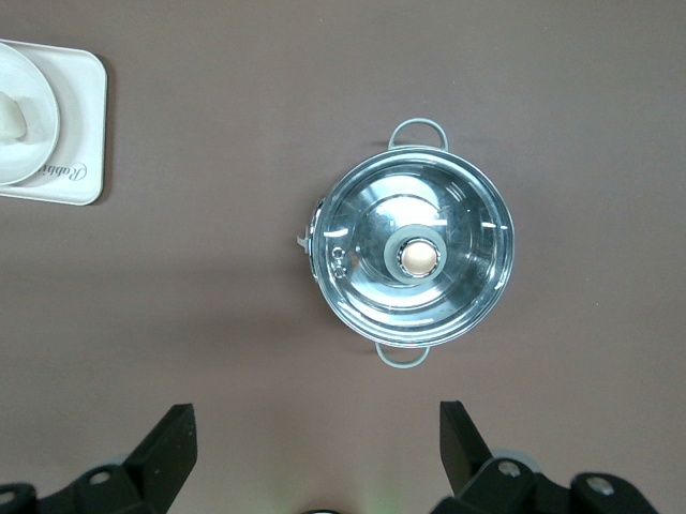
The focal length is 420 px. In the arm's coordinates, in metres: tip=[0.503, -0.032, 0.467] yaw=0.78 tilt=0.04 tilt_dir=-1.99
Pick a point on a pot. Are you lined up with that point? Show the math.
Pot: pixel (408, 241)
Where the gripper would land: (346, 267)
Gap right in the picture ≈ 0.071 m
Gap up in the picture ≈ 0.039 m
Picture right, in the arm's axes = (cos(yaw), sin(yaw)) = (cos(0.78), sin(0.78)) = (0.711, 0.703)
Picture up, in the arm's axes = (-sin(yaw), cos(yaw)) = (-0.703, 0.711)
Move = gap right × picture right + gap up × picture up = 0.071 × (0.711, 0.703) + 0.039 × (-0.703, 0.711) = (0.023, 0.078) m
New position = tip + move = (0.503, -0.032) + (0.023, 0.078) = (0.526, 0.046) m
Distance to move = √(0.023² + 0.078²) = 0.081 m
Lined up (within 0.02 m)? 0.081 ≥ 0.02, so no
